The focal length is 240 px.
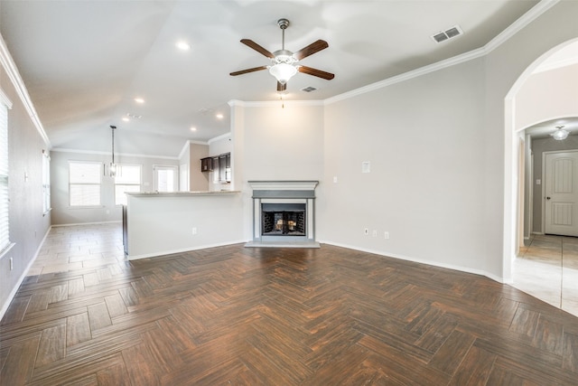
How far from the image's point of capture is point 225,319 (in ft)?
7.04

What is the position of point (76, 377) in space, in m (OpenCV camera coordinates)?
(-1.33, 1.15, 1.49)

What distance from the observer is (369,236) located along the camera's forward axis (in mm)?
4324

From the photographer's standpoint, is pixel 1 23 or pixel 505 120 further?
pixel 505 120

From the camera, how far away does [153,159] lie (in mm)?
8867

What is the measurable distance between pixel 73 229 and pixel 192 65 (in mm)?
6571

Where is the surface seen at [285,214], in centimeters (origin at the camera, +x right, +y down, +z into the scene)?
(-7, 47, 519)

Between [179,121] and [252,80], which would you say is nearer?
[252,80]

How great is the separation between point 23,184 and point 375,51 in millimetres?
5085

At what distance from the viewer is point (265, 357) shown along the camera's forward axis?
5.48 ft

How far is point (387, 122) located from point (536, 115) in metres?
2.08

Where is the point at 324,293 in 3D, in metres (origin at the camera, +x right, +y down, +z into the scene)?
(0.40, 1.11, 2.65)

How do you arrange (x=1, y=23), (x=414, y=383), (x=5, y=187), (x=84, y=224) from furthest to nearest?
1. (x=84, y=224)
2. (x=5, y=187)
3. (x=1, y=23)
4. (x=414, y=383)

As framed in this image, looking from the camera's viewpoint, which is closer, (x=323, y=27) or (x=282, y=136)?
(x=323, y=27)

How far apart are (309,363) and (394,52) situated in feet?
12.0

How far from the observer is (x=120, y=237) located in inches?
228

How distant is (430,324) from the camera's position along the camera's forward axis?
2078mm

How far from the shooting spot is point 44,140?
18.0 ft

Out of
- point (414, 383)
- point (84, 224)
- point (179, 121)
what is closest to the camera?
point (414, 383)

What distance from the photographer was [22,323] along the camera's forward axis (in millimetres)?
2102

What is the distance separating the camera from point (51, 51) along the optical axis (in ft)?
7.75

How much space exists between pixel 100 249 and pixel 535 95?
25.8 feet

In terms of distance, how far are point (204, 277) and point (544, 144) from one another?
28.2 feet
